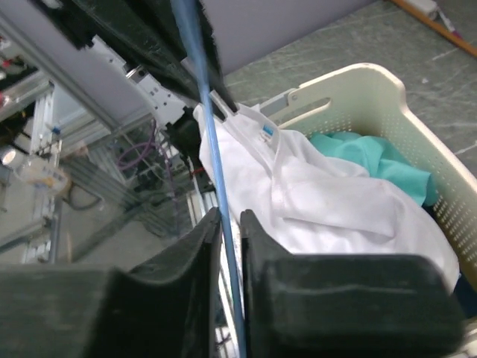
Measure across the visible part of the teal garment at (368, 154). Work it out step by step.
Actual span ≈ 20.2 cm
Edges: (327, 132), (436, 190)
Span in pixels = √((436 - 327)² + (190 - 132)²) = 123 px
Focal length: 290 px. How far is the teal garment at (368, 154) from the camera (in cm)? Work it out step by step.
Depth = focal length · actual span / span in pixels = 290 · 20.2 / 123 = 47.6 cm
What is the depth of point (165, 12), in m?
0.169
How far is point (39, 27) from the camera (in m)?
0.640
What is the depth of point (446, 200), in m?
0.395
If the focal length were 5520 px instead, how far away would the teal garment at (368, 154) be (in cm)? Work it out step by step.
Depth = focal length · actual span / span in pixels = 5520 · 20.2 / 123 = 906.5 cm
